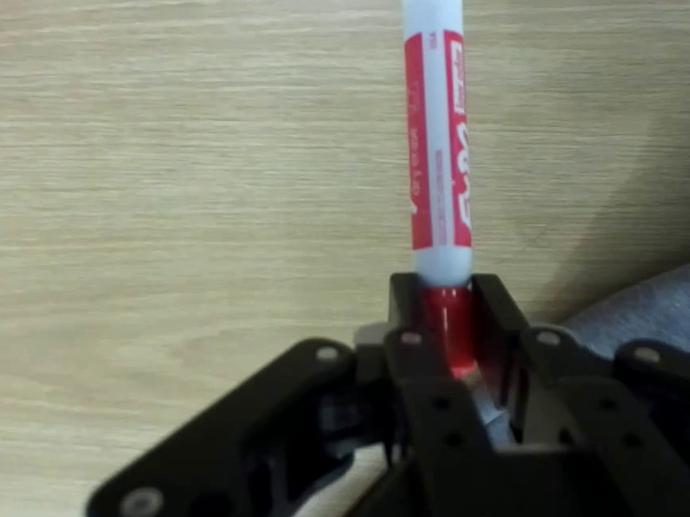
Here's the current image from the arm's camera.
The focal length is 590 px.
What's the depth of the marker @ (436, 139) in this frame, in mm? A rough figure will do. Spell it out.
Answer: One hundred sixty-six millimetres
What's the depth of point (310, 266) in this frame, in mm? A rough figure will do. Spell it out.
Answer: Two hundred ninety-six millimetres
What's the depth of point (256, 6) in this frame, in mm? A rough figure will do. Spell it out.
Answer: Two hundred fifty-three millimetres
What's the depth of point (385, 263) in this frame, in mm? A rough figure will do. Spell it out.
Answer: Two hundred ninety-four millimetres
